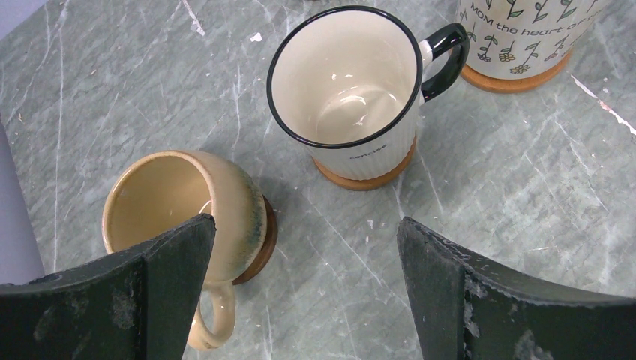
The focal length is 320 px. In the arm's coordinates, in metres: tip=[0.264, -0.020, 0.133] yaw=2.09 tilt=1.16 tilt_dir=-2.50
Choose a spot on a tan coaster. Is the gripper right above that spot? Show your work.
Tan coaster: pixel (361, 185)
Spot straight below the gripper: (350, 240)
Gap right in the picture ≈ 0.010 m
Gap up in the picture ≈ 0.042 m
Picture right, in the arm's axes = (cos(yaw), sin(yaw)) = (cos(2.09), sin(2.09)) = (-0.496, 0.868)
Picture up, in the arm's axes = (-sin(yaw), cos(yaw)) = (-0.868, -0.496)
Move = gap right × picture right + gap up × picture up = 0.010 × (-0.496, 0.868) + 0.042 × (-0.868, -0.496) = (-0.041, -0.012) m
Goal = tip + move = (0.264, -0.020) + (-0.041, -0.012) = (0.223, -0.032) m
Distance to move = √((-0.041)² + (-0.012)²) = 0.043 m
Lined up (within 0.02 m)? 0.043 ≥ 0.02, so no
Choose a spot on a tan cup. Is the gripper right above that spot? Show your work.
Tan cup: pixel (179, 184)
Spot straight below the gripper: (350, 240)
Gap right in the picture ≈ -0.125 m
Gap up in the picture ≈ 0.040 m
Picture right, in the arm's axes = (cos(yaw), sin(yaw)) = (cos(2.09), sin(2.09)) = (-0.496, 0.868)
Picture up, in the arm's axes = (-sin(yaw), cos(yaw)) = (-0.868, -0.496)
Move = gap right × picture right + gap up × picture up = -0.125 × (-0.496, 0.868) + 0.040 × (-0.868, -0.496) = (0.027, -0.128) m
Goal = tip + move = (0.264, -0.020) + (0.027, -0.128) = (0.291, -0.148) m
Distance to move = √(0.027² + (-0.128)²) = 0.131 m
Lined up (within 0.02 m)? 0.131 ≥ 0.02, so no
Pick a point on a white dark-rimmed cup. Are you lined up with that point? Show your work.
White dark-rimmed cup: pixel (345, 84)
Spot straight below the gripper: (350, 240)
Gap right in the picture ≈ 0.007 m
Gap up in the picture ≈ 0.109 m
Picture right, in the arm's axes = (cos(yaw), sin(yaw)) = (cos(2.09), sin(2.09)) = (-0.496, 0.868)
Picture up, in the arm's axes = (-sin(yaw), cos(yaw)) = (-0.868, -0.496)
Move = gap right × picture right + gap up × picture up = 0.007 × (-0.496, 0.868) + 0.109 × (-0.868, -0.496) = (-0.098, -0.048) m
Goal = tip + move = (0.264, -0.020) + (-0.098, -0.048) = (0.166, -0.068) m
Distance to move = √((-0.098)² + (-0.048)²) = 0.109 m
Lined up (within 0.02 m)? 0.109 ≥ 0.02, so no
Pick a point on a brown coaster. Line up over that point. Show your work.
Brown coaster: pixel (496, 85)
Spot straight below the gripper: (350, 240)
Gap right in the picture ≈ 0.119 m
Gap up in the picture ≈ 0.117 m
Picture right, in the arm's axes = (cos(yaw), sin(yaw)) = (cos(2.09), sin(2.09)) = (-0.496, 0.868)
Picture up, in the arm's axes = (-sin(yaw), cos(yaw)) = (-0.868, -0.496)
Move = gap right × picture right + gap up × picture up = 0.119 × (-0.496, 0.868) + 0.117 × (-0.868, -0.496) = (-0.161, 0.045) m
Goal = tip + move = (0.264, -0.020) + (-0.161, 0.045) = (0.103, 0.025) m
Distance to move = √((-0.161)² + 0.045²) = 0.167 m
Lined up to begin with (within 0.02 m)? 0.167 ≥ 0.02, so no
